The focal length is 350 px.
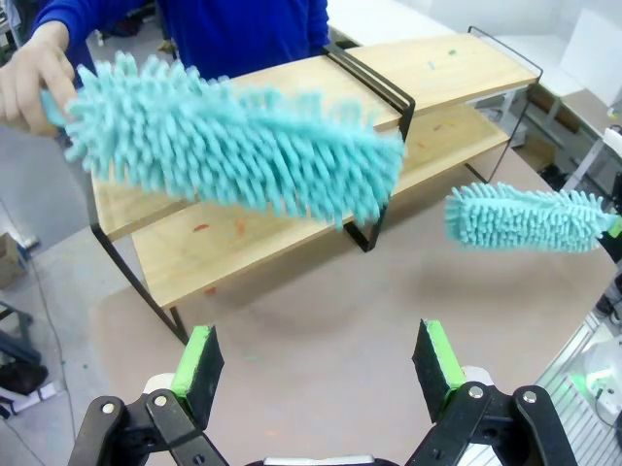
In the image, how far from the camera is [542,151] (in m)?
2.08

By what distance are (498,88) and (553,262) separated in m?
0.46

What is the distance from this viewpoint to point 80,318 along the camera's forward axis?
1427 millimetres

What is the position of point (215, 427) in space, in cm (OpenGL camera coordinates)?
(-16.2, -32.1, -52.3)

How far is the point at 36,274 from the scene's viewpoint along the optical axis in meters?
1.55

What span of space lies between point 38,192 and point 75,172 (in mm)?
316

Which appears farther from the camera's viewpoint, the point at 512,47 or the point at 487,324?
the point at 512,47

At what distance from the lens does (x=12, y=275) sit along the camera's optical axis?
4.849 ft

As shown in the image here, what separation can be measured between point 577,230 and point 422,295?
331mm

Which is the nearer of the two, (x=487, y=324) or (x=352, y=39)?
(x=487, y=324)

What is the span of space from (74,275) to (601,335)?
223.0cm

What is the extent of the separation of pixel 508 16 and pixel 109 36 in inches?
159.60

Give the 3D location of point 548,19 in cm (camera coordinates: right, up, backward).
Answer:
(178.4, 164.0, -183.0)

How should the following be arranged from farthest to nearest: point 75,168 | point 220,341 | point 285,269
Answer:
point 75,168 > point 285,269 > point 220,341

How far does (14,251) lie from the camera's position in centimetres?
149.2

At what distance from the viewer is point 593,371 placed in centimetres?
66.4

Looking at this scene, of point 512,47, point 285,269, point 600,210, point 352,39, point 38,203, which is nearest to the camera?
point 600,210

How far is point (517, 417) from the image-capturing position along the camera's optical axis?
0.262ft

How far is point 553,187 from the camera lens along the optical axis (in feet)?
6.24

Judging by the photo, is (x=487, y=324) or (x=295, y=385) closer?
(x=295, y=385)

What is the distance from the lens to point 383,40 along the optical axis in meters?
1.28

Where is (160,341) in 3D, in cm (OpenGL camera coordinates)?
(-28.3, -19.4, -60.4)

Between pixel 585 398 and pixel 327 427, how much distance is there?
2.362ft
